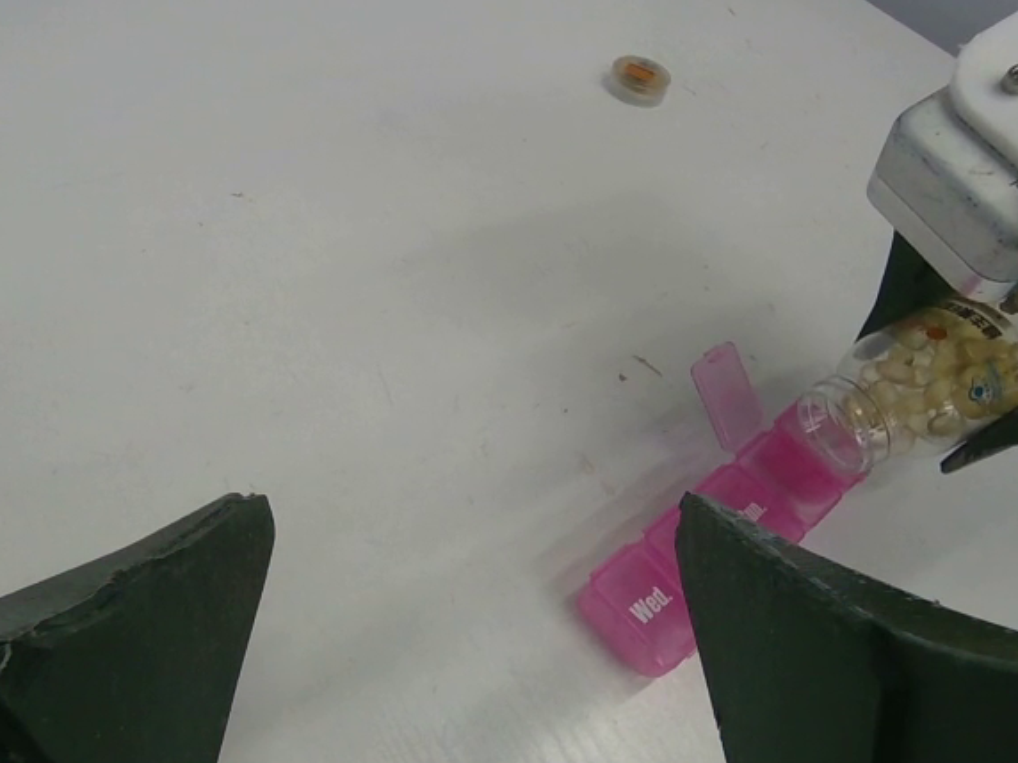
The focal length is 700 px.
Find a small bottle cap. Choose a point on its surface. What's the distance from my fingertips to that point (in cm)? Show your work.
Where the fingertips would meet: at (469, 511), depth ≈ 14.9 cm
Small bottle cap: at (639, 80), depth ≈ 45.0 cm
Ahead = object depth - fingertip depth = 45.0 - 14.9 = 30.1 cm
Right of the fingertips ≈ 11.1 cm
Down from the fingertips ≈ -24.3 cm
Straight-line distance = √(ahead² + right² + down²) = √(30.1² + 11.1² + (-24.3)²) = 40.2 cm
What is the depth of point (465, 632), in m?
0.24
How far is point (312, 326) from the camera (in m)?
0.31
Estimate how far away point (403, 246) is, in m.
0.35
